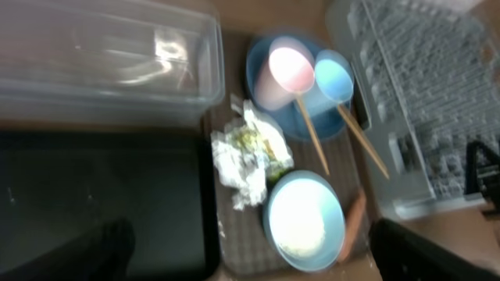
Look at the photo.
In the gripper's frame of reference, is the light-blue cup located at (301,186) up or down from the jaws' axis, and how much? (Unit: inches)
6.0 in down
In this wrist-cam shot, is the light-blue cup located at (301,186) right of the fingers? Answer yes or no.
yes
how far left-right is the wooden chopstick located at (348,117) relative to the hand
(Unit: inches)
6.4 in to the right
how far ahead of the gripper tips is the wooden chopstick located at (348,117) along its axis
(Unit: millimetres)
331 mm
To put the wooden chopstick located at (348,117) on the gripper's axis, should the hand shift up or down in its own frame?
down
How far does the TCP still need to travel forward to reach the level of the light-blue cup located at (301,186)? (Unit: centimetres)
23.6 cm
